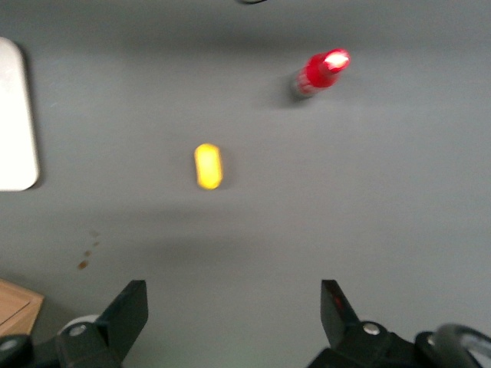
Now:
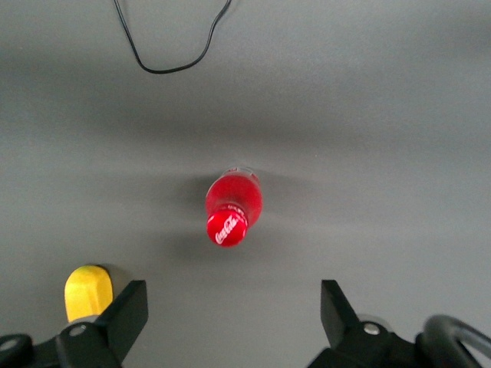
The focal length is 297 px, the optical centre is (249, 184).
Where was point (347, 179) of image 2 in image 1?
[381, 72]
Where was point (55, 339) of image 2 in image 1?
on the gripper
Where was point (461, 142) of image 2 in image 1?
[459, 41]
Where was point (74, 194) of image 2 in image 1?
[193, 95]
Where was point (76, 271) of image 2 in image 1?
[201, 145]
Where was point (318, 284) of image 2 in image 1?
[364, 150]
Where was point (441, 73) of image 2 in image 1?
out of view
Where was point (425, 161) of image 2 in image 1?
[434, 56]
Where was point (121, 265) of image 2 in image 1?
[227, 145]
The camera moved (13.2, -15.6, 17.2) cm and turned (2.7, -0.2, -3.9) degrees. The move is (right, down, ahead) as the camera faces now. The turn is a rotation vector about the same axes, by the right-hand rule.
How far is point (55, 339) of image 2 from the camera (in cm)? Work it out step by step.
Same point in image 1: it moves with the camera, so can't triangulate
Estimated depth: about 9.7 cm
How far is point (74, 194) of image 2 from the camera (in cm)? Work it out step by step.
Same point in image 1: (193, 95)
Lens distortion: small
Without the rotation = (193, 95) rotated by (-2.7, 0.2, 3.9) degrees = (200, 107)
Disparity in x = 200 - 74 = 126 px
Pixels from centre = 200 - 249 = -49 px
Depth = (focal length * move right - pixels from centre * move ahead) / disparity = (297 * 13.2 - (-49) * 17.2) / 126 = (3920.4 - (-842.8)) / 126 = 4763.2 / 126 = 37.8 cm
